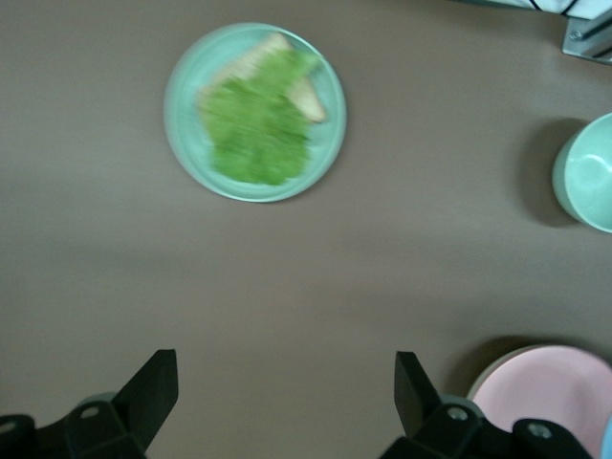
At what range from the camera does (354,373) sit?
0.47m

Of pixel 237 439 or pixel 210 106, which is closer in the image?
pixel 210 106

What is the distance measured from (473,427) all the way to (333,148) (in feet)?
1.20

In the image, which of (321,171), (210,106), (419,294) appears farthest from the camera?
(419,294)

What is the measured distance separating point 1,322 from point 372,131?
1.689 feet

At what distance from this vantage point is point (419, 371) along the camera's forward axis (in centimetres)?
13.1

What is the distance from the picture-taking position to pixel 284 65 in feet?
1.34

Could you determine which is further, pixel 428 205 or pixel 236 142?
pixel 428 205

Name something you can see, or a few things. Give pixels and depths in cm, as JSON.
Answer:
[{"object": "pale pink plate", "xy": [550, 392], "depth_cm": 45.2}, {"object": "mint-green bowl", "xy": [588, 173], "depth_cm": 44.0}]

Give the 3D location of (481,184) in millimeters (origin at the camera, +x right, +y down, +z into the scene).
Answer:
(213, -61, 456)

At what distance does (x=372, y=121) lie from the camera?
1.471ft

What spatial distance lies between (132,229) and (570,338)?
569 millimetres

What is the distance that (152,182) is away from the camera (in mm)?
448

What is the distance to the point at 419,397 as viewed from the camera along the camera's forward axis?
4.56 inches

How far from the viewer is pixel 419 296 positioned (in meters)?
0.47

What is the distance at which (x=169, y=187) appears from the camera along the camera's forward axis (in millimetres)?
449

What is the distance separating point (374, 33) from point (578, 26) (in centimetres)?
24.2

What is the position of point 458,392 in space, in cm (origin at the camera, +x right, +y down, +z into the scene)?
(19.3, 20.5, 47.4)
